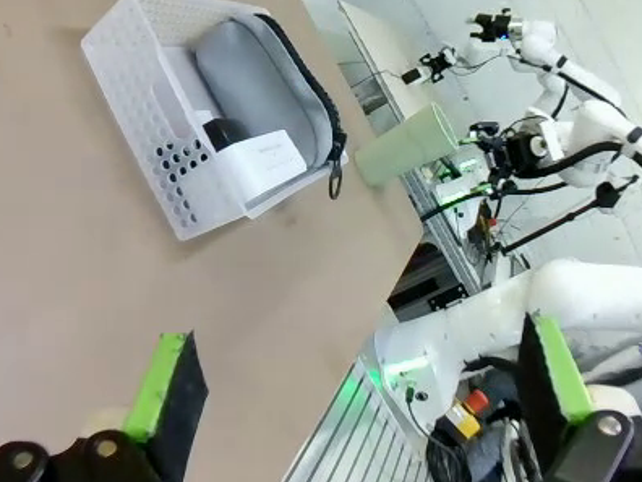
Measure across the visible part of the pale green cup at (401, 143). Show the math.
Actual size: about 7.5 cm
Edges: (394, 128), (414, 168)
Size in the image = sqrt((414 - 394)^2 + (168 - 128)^2) = 45 px
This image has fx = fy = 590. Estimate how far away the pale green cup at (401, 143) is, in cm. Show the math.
Depth = focal length * actual size / size in the image = 590 * 7.5 / 45 = 98.3 cm
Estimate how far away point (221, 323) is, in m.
0.466
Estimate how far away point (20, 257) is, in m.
0.325
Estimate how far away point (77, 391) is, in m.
0.312
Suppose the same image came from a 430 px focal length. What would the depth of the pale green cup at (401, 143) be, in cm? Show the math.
Depth = focal length * actual size / size in the image = 430 * 7.5 / 45 = 71.7 cm
